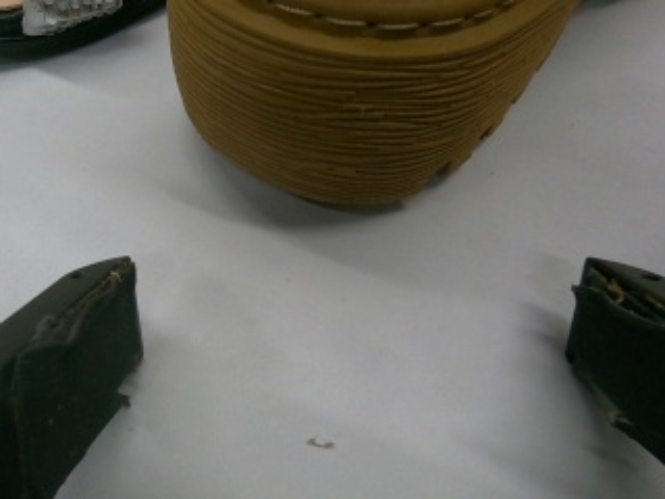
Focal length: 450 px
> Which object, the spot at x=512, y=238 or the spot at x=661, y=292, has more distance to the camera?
The spot at x=512, y=238
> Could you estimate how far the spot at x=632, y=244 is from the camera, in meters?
0.115 meters
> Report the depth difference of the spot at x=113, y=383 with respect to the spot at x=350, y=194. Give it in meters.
-0.030 meters
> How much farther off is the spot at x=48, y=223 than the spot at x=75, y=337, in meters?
0.050 meters
